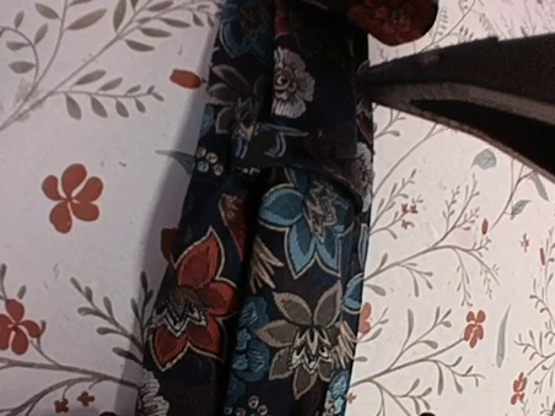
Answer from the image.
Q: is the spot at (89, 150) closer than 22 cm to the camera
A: Yes.
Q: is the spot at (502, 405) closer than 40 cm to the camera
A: Yes.
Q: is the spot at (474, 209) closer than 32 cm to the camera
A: Yes.
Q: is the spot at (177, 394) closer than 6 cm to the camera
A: No.
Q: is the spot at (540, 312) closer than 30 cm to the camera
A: Yes.
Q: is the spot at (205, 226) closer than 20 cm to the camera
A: Yes.
